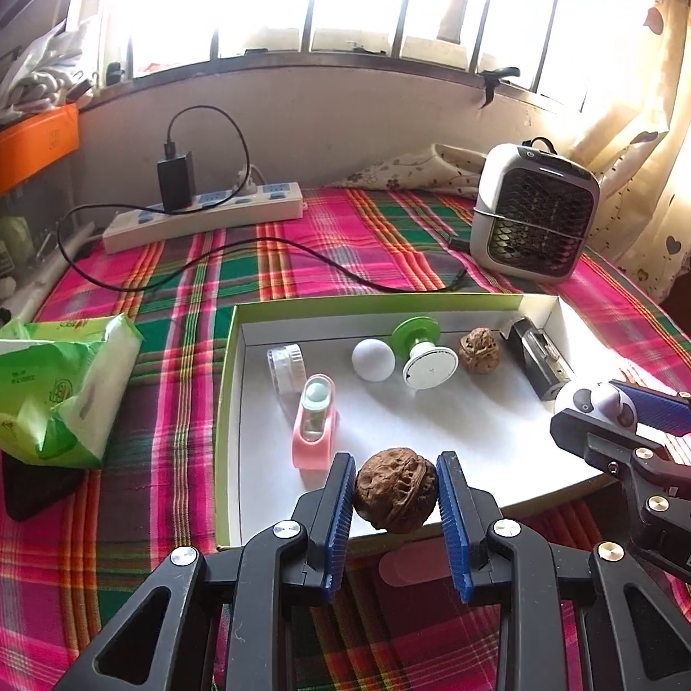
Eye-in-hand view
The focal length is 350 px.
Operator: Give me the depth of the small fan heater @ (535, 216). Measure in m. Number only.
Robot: 0.278
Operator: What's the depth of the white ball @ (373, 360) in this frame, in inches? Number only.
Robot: 7.9
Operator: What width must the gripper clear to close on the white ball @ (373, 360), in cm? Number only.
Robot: 2.6
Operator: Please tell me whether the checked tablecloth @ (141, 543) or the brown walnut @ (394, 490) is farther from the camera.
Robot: checked tablecloth
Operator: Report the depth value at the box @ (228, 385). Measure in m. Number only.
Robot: 0.162
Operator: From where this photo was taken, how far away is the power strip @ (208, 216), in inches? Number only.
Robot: 12.7
